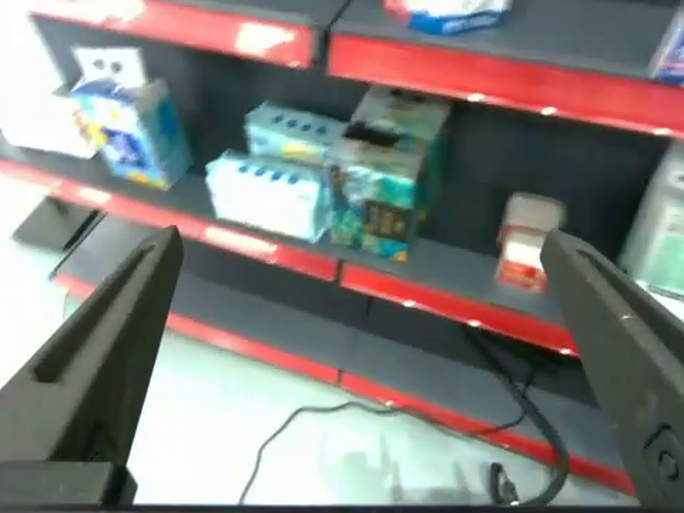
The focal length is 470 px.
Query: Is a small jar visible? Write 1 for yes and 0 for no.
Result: 1
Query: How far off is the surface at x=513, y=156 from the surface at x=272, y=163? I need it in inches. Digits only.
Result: 15.9
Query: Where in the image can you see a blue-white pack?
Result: x=274, y=180
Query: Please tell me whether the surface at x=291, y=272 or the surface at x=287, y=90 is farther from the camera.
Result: surface at x=291, y=272
